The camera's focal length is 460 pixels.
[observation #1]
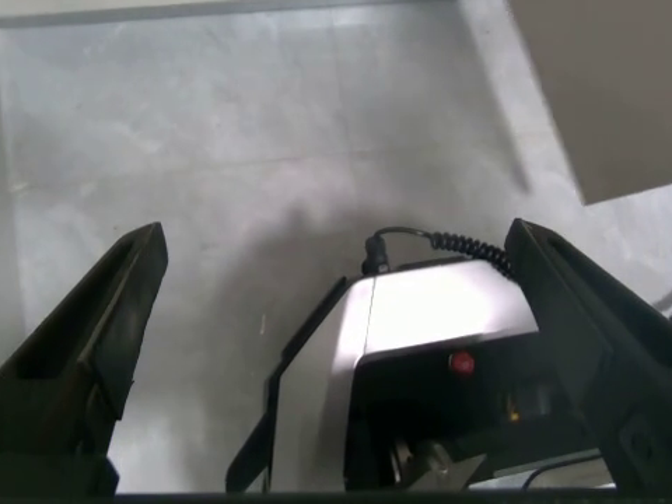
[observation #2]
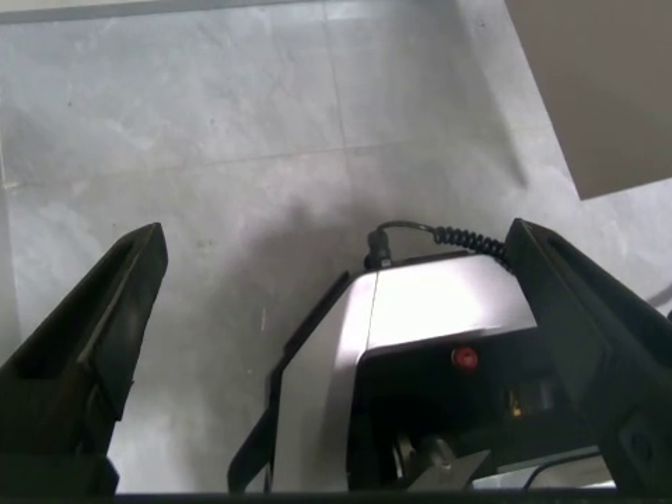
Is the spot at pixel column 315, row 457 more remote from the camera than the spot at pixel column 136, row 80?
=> No
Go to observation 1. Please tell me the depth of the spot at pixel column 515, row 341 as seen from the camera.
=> 56.4cm, roughly.
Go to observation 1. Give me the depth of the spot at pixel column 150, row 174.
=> I'd say 76.0cm.
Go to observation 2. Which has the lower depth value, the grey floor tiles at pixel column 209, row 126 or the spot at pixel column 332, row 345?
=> The spot at pixel column 332, row 345 is nearer the lens.
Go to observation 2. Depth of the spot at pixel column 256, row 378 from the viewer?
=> It's 76.0cm away.
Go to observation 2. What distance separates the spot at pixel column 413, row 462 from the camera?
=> Somewhere near 51.4cm.
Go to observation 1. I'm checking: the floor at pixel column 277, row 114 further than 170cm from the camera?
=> No
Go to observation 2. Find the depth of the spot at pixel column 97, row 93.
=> Its depth is about 74.0cm.
